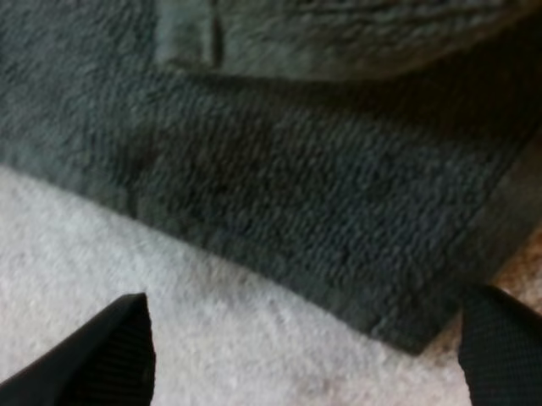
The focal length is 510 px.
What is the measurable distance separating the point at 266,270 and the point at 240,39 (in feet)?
0.196

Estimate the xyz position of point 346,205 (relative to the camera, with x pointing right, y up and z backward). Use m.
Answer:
(0.017, 0.001, -0.126)

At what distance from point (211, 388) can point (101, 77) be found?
97mm

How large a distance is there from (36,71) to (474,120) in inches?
4.46

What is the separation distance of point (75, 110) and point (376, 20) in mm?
79

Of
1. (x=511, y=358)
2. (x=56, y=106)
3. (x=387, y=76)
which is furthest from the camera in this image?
(x=56, y=106)

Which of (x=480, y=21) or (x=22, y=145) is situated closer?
(x=480, y=21)

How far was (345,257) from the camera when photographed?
130mm

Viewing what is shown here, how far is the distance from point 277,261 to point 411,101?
0.053 meters

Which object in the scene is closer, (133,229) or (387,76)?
(387,76)

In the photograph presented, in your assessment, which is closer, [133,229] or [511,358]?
[511,358]

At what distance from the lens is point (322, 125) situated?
11.9cm

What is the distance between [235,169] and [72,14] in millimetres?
58

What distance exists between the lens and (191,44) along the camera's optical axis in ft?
0.396

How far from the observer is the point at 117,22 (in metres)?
0.128

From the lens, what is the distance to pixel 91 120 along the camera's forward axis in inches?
5.26

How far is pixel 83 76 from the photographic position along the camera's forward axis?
13.3 cm

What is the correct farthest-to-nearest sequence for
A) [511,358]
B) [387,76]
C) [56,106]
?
[56,106] > [387,76] > [511,358]

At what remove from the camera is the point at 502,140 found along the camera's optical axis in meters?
0.115

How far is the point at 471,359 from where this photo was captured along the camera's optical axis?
4.20 inches

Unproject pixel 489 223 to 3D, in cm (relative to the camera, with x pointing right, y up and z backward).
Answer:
(5.0, -0.3, -12.4)

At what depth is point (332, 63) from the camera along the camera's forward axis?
0.115 meters

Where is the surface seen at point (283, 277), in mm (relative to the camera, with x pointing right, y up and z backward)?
(2, -18, -139)
